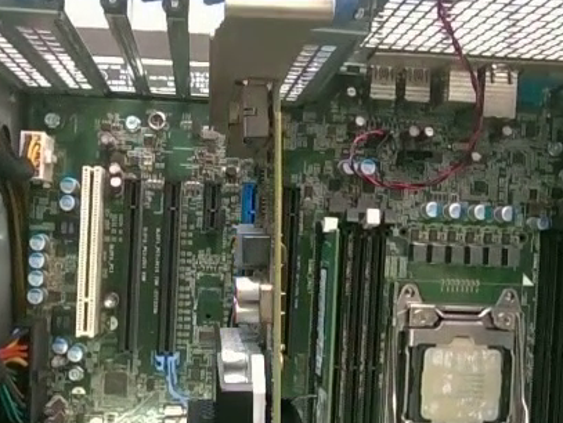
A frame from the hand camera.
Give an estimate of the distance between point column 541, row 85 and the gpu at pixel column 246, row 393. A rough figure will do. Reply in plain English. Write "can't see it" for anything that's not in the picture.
Straight-line distance, point column 541, row 85 to the gpu at pixel column 246, row 393: 0.26 metres.
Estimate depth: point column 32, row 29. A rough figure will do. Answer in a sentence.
The photo places point column 32, row 29 at a depth of 0.19 metres.
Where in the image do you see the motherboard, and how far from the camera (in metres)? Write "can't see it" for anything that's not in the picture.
column 179, row 155, 0.29 metres
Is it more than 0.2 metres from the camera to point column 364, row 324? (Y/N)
Y
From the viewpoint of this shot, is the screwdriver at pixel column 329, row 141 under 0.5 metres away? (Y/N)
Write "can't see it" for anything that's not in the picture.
can't see it
